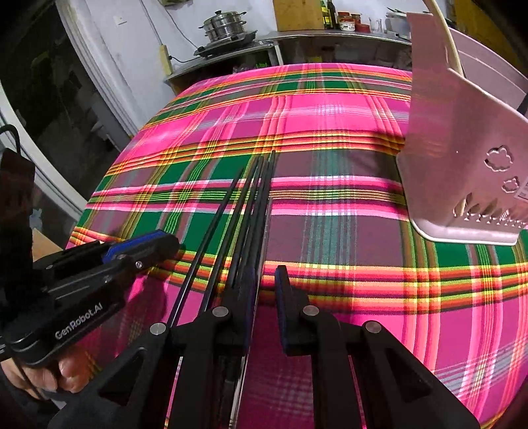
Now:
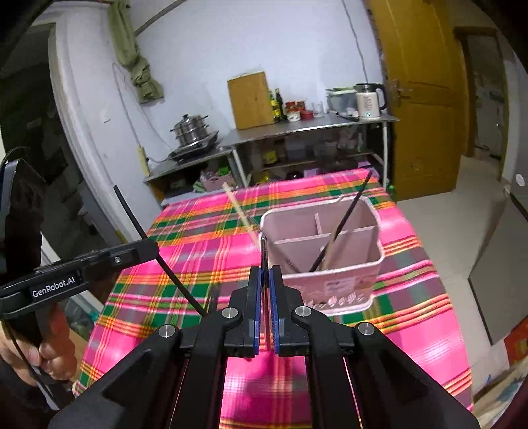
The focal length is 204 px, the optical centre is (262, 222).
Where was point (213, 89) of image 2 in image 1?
out of view
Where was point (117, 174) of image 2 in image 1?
[133, 74]
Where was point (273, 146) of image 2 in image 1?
[320, 52]
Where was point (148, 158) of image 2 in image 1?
[170, 57]
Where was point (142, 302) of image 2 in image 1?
[127, 196]
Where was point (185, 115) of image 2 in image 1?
[218, 12]
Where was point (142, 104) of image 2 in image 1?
[165, 6]
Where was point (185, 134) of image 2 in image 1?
[217, 28]
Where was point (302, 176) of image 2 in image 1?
hidden
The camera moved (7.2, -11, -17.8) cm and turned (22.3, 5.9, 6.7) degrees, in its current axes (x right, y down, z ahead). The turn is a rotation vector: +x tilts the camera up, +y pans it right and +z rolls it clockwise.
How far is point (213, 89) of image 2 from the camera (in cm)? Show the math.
Match in image 1: out of view, so can't triangulate
Depth ≈ 136.5 cm
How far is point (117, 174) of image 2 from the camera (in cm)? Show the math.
Match in image 1: (133, 74)
Lens distortion: too large to triangulate
Depth ≈ 110.3 cm
